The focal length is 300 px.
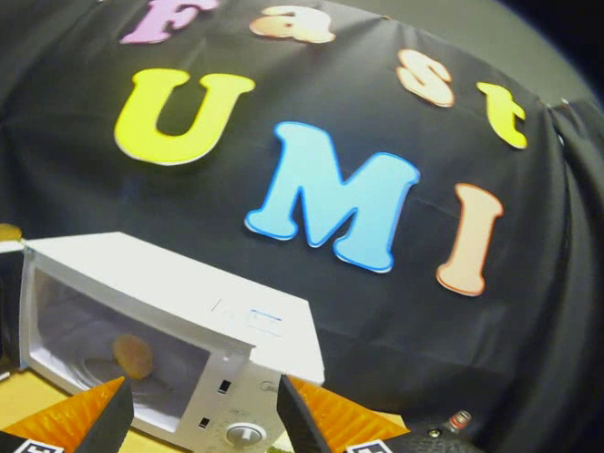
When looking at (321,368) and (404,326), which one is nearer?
(321,368)

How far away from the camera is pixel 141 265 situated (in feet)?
1.188

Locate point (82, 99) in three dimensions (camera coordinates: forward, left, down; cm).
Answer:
(53.3, 52.4, -41.3)

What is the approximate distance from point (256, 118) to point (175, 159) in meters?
0.204

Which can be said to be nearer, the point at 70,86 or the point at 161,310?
the point at 161,310

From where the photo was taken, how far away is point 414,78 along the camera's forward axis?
2.151 ft

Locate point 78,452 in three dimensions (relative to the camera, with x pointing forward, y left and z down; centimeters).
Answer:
(4.3, 6.2, 8.2)

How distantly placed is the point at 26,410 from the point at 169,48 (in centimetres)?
91.9

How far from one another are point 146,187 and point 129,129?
17.0 centimetres

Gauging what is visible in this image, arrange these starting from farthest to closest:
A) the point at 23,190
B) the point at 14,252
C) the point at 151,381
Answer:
the point at 23,190, the point at 151,381, the point at 14,252

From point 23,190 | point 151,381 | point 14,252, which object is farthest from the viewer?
point 23,190

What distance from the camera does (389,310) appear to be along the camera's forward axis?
600mm

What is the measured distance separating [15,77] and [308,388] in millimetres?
1046

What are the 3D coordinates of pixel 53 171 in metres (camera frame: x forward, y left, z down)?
(0.517, 0.597, -0.186)

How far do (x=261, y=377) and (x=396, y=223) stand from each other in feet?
1.597

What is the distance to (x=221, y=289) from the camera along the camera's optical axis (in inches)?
15.67

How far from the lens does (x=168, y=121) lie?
0.564 m

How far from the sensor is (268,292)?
48.0 cm

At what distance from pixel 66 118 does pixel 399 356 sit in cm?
106.3

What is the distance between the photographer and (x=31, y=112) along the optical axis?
1.600 ft

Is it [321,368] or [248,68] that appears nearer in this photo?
[321,368]

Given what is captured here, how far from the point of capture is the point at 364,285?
60.0cm

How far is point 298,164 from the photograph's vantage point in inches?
23.68
